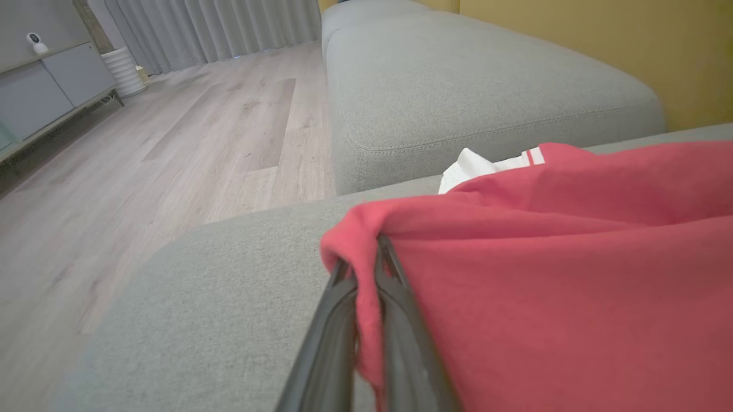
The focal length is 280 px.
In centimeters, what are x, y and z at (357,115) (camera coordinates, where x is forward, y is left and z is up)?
(49.7, 1.6, 18.4)

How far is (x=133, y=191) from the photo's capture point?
1125mm

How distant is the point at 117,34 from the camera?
8.815 ft

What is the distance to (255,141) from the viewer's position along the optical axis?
1.30m

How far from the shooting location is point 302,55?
2560mm

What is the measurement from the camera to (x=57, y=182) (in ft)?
4.34

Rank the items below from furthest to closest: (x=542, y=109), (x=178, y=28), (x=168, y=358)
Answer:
1. (x=178, y=28)
2. (x=542, y=109)
3. (x=168, y=358)

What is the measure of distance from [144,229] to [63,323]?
0.34 metres

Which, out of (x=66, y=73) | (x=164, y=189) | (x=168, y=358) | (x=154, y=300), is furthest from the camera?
(x=66, y=73)

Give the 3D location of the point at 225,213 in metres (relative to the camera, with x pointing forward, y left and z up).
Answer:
(0.915, 0.462, 0.017)

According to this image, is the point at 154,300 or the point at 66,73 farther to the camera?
the point at 66,73

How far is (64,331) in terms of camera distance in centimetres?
66.5

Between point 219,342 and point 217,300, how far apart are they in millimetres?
38

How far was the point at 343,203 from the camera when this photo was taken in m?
0.29

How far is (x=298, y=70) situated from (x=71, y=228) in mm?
1777

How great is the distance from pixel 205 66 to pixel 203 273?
3500 mm

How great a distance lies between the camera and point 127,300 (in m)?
0.24

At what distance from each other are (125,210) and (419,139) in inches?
45.91

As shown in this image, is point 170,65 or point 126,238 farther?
point 170,65

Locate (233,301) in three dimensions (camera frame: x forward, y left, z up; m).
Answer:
(0.209, 0.099, -0.062)

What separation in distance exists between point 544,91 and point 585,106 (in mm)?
64

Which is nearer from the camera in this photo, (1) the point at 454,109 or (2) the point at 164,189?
(1) the point at 454,109

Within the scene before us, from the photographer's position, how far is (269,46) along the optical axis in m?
2.94
